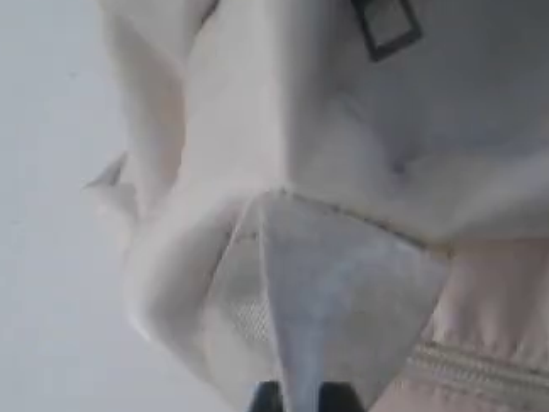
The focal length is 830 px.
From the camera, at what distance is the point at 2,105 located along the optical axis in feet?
1.315

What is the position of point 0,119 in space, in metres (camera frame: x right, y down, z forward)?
(-0.128, -0.040, 0.396)

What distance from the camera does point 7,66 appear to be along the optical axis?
1.363 feet

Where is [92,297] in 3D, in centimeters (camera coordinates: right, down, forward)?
(-7.2, 3.6, 33.2)

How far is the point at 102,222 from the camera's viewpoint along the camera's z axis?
35.2 centimetres

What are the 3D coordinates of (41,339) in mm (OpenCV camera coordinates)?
(-90, 52, 325)

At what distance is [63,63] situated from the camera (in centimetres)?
41.0

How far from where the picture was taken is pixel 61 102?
1.298 ft

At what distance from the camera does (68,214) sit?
35.8cm

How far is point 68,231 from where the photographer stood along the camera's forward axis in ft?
1.156

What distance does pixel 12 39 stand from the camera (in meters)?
0.426

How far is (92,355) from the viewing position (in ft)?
1.041
